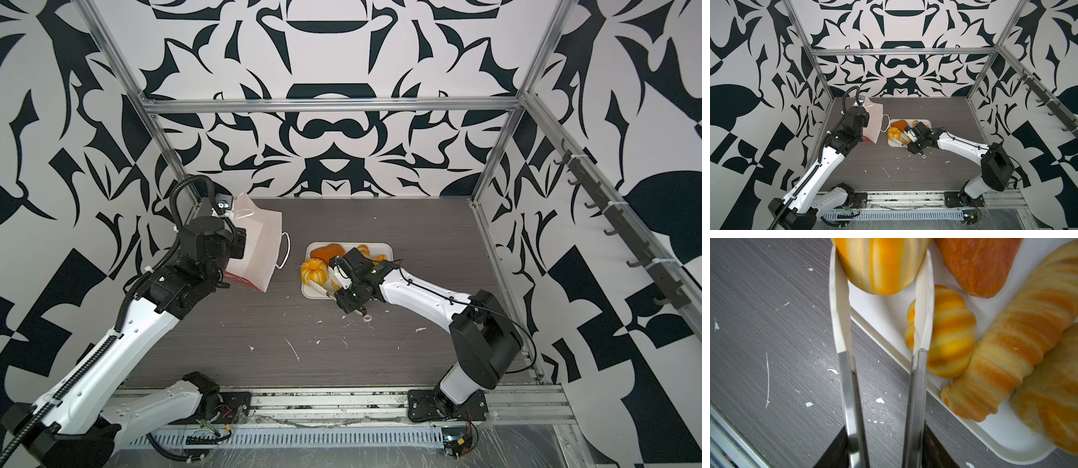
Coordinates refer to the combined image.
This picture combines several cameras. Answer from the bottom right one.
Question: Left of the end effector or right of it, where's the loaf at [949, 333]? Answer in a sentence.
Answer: With the gripper as reference, the loaf at [949, 333] sits to the right.

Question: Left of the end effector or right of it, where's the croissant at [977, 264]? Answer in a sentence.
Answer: With the gripper as reference, the croissant at [977, 264] sits to the right.

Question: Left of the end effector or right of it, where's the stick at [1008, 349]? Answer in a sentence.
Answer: With the gripper as reference, the stick at [1008, 349] sits to the right.

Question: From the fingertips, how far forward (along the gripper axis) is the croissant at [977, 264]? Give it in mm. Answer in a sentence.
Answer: Projected onto the approach axis, the distance from the fingertips to the croissant at [977, 264] comes to 79mm.

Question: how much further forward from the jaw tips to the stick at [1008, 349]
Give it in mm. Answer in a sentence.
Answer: Looking down the gripper's axis, the fingertips are behind the stick at [1008, 349] by 47mm.

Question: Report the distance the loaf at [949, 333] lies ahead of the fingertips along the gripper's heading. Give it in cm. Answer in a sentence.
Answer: Moving straight along its axis, the tool tip reaches the level of the loaf at [949, 333] after 4.3cm.

